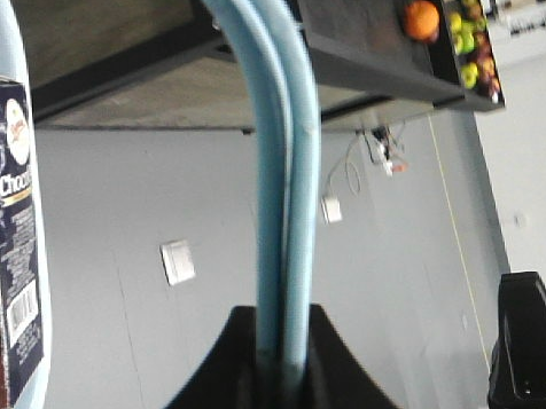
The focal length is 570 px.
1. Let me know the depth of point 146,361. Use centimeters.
approximately 138.7 cm
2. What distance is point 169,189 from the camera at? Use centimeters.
approximately 159.7 cm
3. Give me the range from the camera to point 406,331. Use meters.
approximately 3.171 m
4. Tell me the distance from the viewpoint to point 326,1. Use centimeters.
approximately 102.2 cm
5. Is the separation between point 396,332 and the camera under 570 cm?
yes
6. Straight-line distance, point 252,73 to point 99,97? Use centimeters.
approximately 94.0 cm
